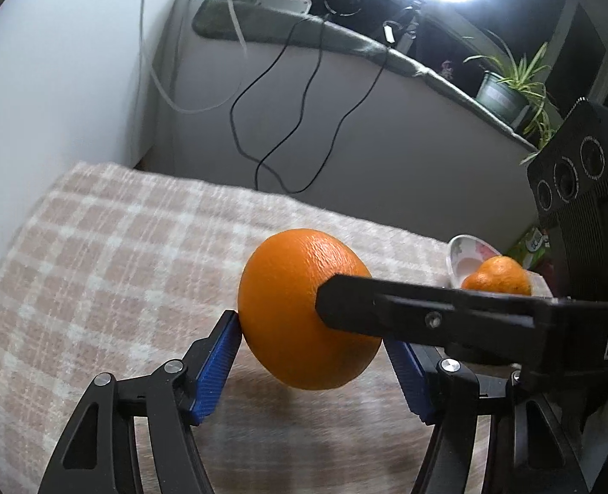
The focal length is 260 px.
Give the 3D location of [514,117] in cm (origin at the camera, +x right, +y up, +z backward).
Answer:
(55.0, 34.0, -45.9)

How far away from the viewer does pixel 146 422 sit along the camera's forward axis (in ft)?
0.318

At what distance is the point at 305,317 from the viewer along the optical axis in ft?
0.296

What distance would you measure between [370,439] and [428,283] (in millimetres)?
169

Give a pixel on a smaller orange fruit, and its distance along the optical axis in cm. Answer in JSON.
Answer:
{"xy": [498, 275], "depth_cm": 21.1}

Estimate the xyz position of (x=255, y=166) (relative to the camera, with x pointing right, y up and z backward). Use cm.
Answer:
(-10.1, 16.6, -51.8)

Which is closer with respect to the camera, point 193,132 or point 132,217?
point 132,217

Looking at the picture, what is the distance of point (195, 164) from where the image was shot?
508 mm

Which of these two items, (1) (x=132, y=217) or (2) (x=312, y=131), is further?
(2) (x=312, y=131)

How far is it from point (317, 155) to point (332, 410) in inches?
18.62

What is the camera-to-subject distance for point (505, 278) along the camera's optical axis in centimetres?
20.5

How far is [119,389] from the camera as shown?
0.063 metres

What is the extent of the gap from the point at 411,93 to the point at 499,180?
0.383 m

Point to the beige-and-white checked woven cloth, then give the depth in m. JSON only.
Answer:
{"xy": [117, 260], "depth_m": 0.153}

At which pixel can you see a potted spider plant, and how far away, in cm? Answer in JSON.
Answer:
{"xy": [509, 89], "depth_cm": 41.8}

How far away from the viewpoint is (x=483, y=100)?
0.495 meters

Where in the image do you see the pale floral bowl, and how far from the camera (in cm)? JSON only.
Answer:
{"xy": [466, 256], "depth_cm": 27.0}

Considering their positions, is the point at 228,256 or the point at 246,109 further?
the point at 246,109

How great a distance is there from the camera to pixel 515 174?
544 millimetres

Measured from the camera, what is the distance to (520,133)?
0.467 metres

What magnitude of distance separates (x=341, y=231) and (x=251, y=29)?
37.6 centimetres
